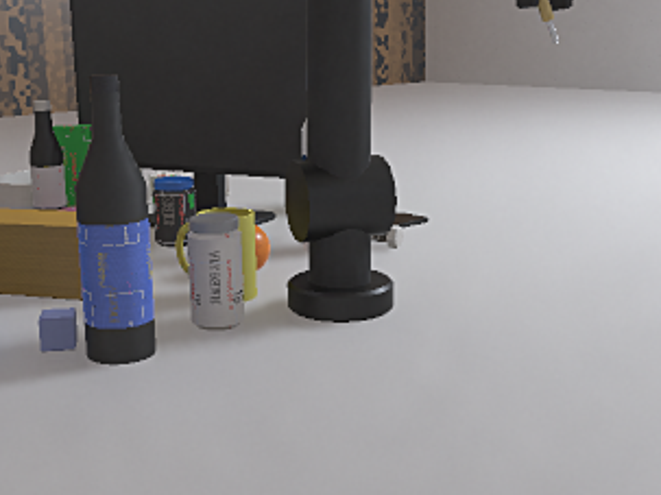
Calculate the distance from the monitor at pixel (199, 64) to point (607, 472).
A) 42.2 inches
B) 63.2 inches
C) 28.1 inches
Answer: A
Find the depth of point (9, 162).
A) 48.9 inches
B) 97.9 inches
Answer: B
Judging from the image, how far is the bottle at pixel (114, 238) from the box at pixel (16, 251)?
A) 13.1 inches
B) 43.9 inches
C) 7.2 inches
D) 24.0 inches
Answer: A
I want to know how far point (97, 251) is from the camera.
A) 36.6 inches
B) 21.7 inches
Answer: A
Which object, the box at pixel (16, 251) or the monitor at pixel (199, 64), has more distance to the camera?
A) the box
B) the monitor
Answer: B
How long would a straight line from point (97, 251) to point (361, 278) be?
A) 13.1 inches
B) 22.9 inches
C) 7.5 inches
D) 39.8 inches
Answer: A
Looking at this photo, what's the depth of the bottle at pixel (114, 238)?
A) 20.2 inches
B) 36.5 inches
C) 65.9 inches
D) 118.8 inches
Answer: B
